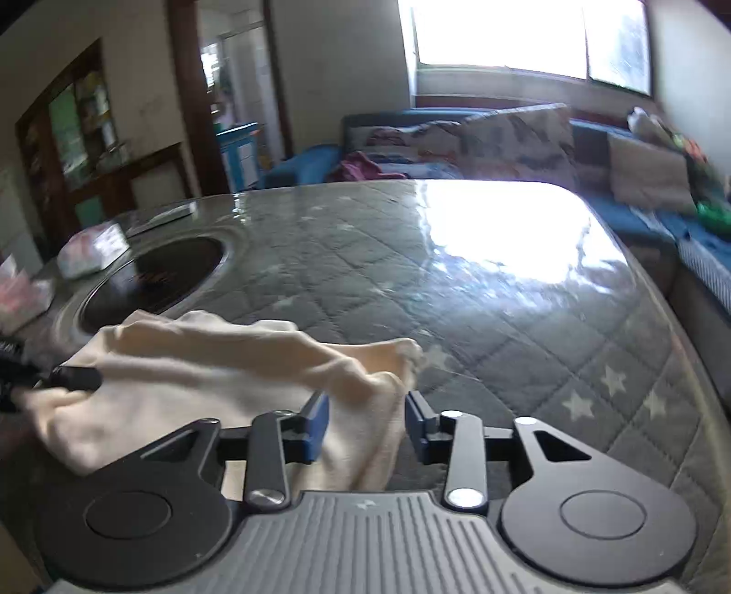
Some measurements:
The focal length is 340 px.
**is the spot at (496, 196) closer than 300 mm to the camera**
No.

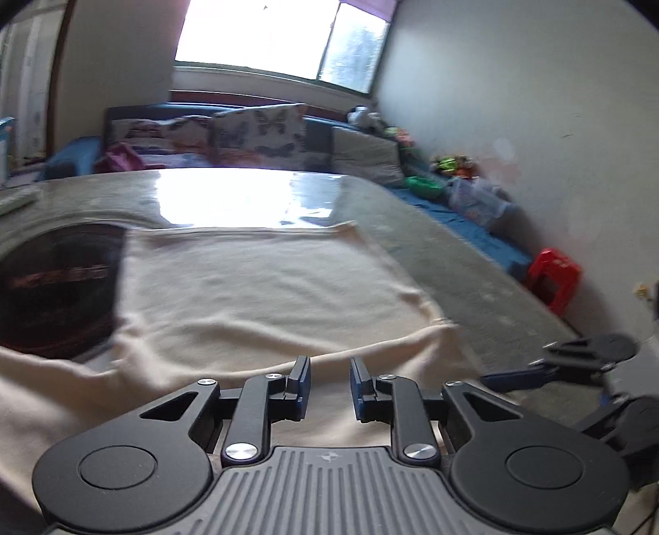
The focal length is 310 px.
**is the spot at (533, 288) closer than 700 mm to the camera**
No.

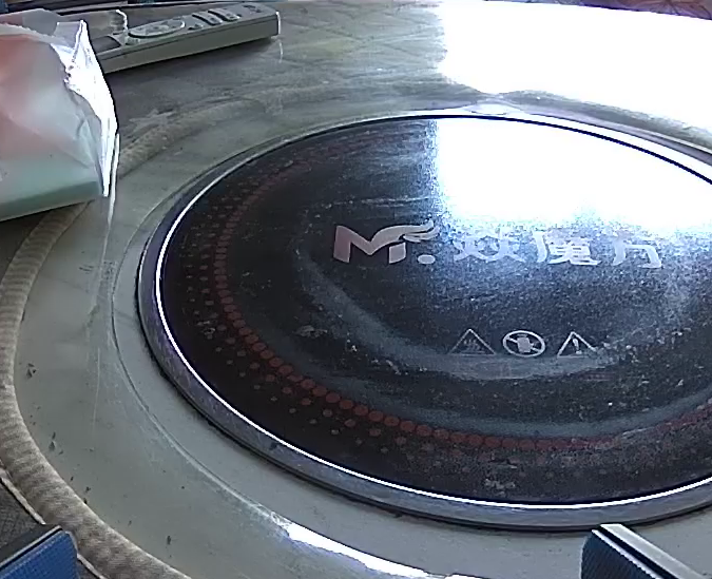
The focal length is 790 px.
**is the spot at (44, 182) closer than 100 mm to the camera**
No.

